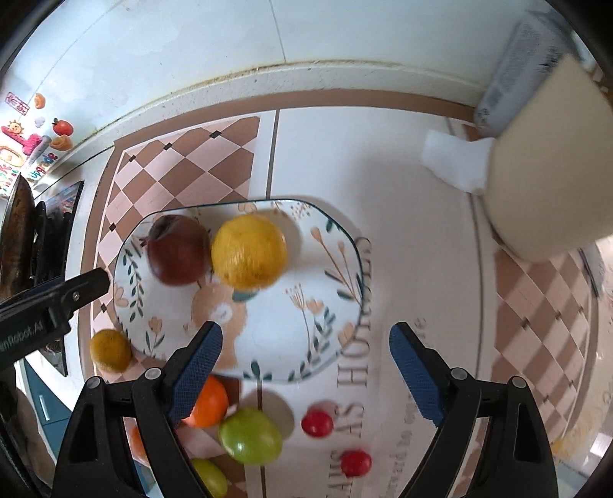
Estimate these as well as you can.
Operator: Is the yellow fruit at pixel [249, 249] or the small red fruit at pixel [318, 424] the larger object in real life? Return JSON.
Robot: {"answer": "yellow fruit"}
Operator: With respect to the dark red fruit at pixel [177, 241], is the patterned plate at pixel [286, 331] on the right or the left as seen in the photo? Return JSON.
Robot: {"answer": "right"}
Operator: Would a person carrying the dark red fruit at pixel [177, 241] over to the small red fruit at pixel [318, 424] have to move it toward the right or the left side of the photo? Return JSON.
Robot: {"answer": "right"}
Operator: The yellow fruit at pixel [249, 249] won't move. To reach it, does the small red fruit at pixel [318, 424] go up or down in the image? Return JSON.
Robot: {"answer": "up"}
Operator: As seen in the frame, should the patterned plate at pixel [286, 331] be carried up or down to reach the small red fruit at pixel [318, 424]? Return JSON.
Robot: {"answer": "down"}
